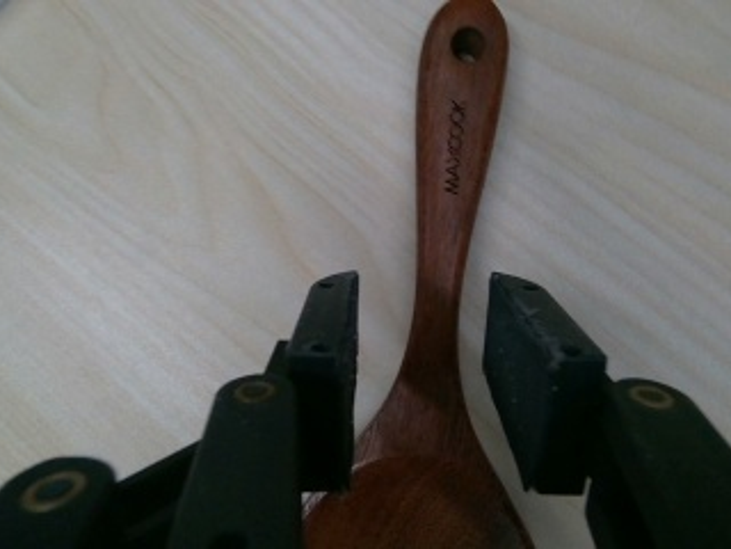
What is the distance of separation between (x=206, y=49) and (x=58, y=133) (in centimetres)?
5.3

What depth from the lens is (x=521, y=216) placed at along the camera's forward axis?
14.1 centimetres

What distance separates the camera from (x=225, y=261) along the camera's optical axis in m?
0.146

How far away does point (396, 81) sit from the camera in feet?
0.483

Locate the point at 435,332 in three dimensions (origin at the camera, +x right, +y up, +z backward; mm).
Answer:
(17, -14, -120)

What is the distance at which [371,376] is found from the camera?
140 mm

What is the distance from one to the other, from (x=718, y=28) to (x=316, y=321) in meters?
0.147

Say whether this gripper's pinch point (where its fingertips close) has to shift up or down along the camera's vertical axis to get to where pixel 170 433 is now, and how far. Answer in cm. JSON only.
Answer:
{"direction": "down", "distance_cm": 3.7}

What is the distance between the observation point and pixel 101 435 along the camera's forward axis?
5.66 inches

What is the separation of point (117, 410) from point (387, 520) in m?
0.091

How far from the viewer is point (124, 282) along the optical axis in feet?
0.484

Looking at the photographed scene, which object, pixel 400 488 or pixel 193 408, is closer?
pixel 400 488

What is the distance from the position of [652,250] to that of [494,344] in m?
0.071

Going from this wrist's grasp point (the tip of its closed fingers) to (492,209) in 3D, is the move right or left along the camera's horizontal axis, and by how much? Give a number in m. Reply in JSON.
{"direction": "right", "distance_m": 0.026}

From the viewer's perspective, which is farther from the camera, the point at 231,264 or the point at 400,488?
the point at 231,264

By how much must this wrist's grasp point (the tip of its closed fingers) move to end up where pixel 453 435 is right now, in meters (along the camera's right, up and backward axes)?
(0.008, -0.027, 0.005)

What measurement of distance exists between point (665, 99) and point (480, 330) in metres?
0.086

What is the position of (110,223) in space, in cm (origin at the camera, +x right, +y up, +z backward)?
(-7.7, 1.5, -15.0)

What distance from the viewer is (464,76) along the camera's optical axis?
0.450ft

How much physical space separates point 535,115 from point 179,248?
0.365 ft

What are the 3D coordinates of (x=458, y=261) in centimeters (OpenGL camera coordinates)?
(2.5, 0.3, -13.6)

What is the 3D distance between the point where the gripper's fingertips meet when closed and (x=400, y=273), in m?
0.031

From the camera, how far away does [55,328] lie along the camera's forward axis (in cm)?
14.8

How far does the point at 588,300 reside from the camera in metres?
0.137
